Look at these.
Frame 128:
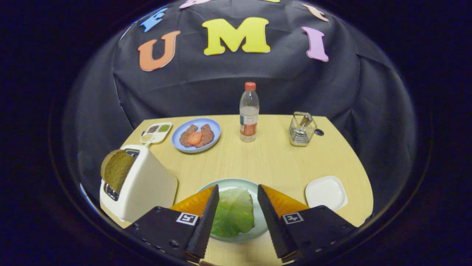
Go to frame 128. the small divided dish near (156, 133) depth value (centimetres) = 46.2
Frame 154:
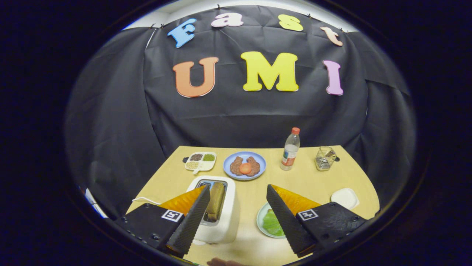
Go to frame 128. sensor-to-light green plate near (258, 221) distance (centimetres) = 20.0
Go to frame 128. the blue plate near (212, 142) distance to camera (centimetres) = 40.0
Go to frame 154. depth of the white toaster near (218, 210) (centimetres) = 17.3
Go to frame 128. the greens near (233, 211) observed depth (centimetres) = 20.8
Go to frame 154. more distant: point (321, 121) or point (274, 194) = point (321, 121)
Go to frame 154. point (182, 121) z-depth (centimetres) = 75.7
